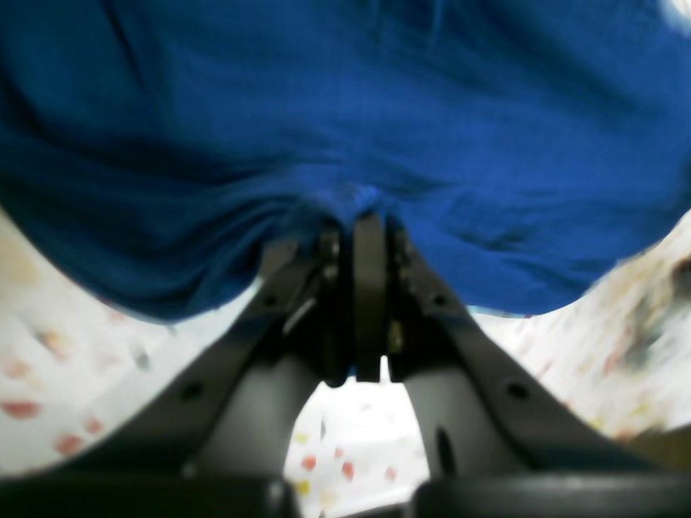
From where the picture was taken, the surface at x=100, y=208 is about 17.5 cm away.
The picture puts the surface at x=11, y=192 at a depth of 17.0 cm.
Taking depth into account, the surface at x=237, y=161 and the surface at x=473, y=417 are 16.7 cm apart.
The surface at x=237, y=161 lies at roughly 19.3 cm from the camera.
The scene depth at the surface at x=448, y=434 is 7.4 cm.
The depth of the surface at x=473, y=417 is 6.2 cm.
Measured from the camera, the surface at x=545, y=419 is 5.6 cm away.
The estimated depth of the surface at x=649, y=416 from the camera is 35.0 cm.
